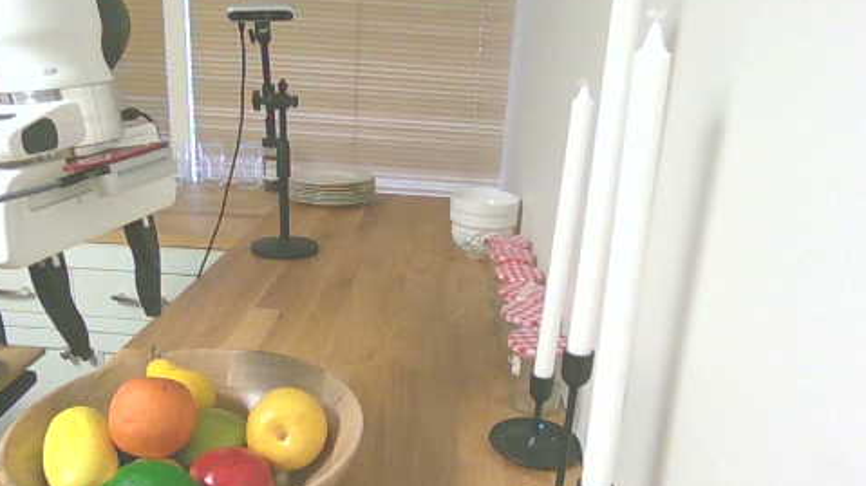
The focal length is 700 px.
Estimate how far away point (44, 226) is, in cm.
54.7
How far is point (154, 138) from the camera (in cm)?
65.1
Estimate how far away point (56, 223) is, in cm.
55.8
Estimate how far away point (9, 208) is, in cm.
51.4
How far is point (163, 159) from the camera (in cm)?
66.3
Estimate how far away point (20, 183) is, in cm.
52.5
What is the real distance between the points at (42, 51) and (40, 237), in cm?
14.0
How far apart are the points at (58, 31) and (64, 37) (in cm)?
0.5
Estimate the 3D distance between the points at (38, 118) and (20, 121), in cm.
1.3
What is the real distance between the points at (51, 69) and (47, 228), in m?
0.121
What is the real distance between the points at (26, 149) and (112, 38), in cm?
18.7
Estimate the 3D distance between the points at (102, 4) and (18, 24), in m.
0.136
